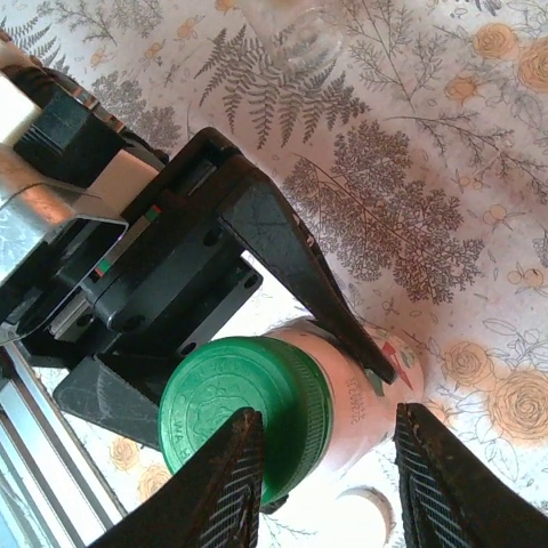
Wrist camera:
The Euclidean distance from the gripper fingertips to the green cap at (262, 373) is 19 mm.
